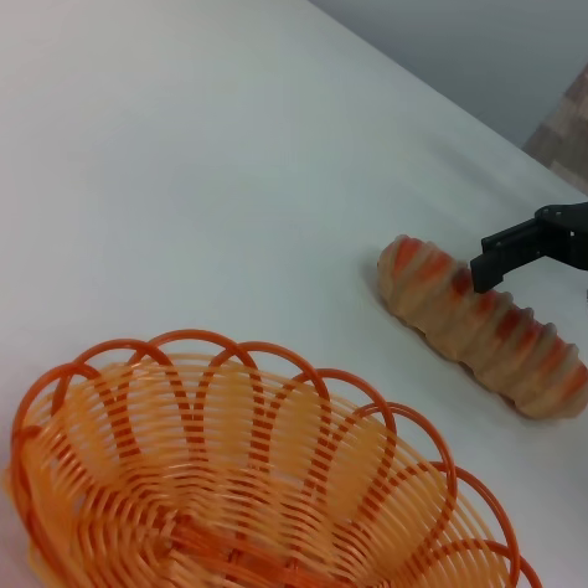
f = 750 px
Longest visible extent of the loaf in centimeters? Tell me briefly.
Probably 13.7 cm.
Can I get the width of the loaf in centimeters? Tell me briefly.
Somewhere near 4.6 cm.
How far is the loaf from where the picture was taken in centimeters? Answer in a sentence.
The loaf sits about 40.1 cm away.
